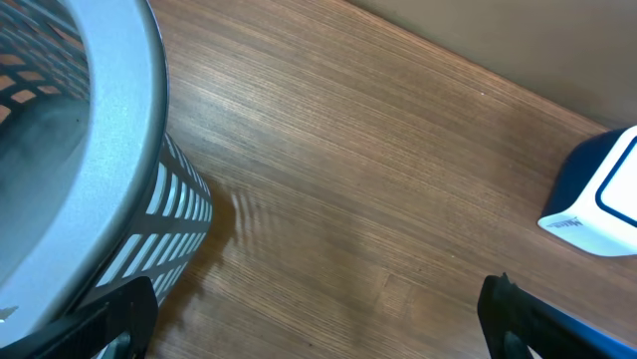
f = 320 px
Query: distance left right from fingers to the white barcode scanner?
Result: Seen from the wrist camera, the white barcode scanner is offset from the fingertips by 0.273 m to the right.
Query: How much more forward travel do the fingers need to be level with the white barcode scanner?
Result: The white barcode scanner lies ahead of the gripper tips, along the gripper axis, by 0.203 m.
